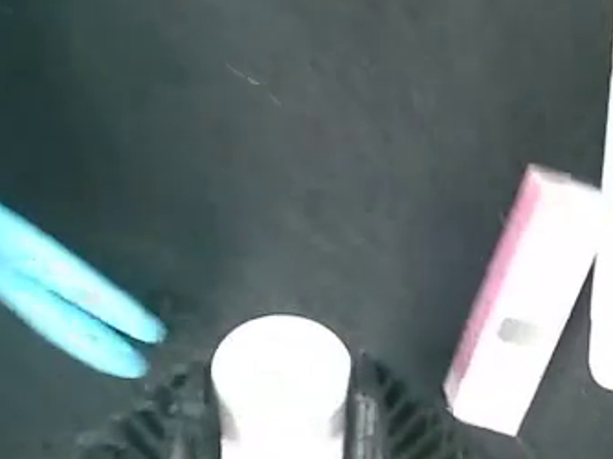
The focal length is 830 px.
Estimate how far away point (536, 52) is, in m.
0.18
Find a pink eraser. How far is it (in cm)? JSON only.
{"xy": [546, 252], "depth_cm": 18.2}
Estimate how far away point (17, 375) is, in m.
0.21
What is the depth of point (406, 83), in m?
0.18
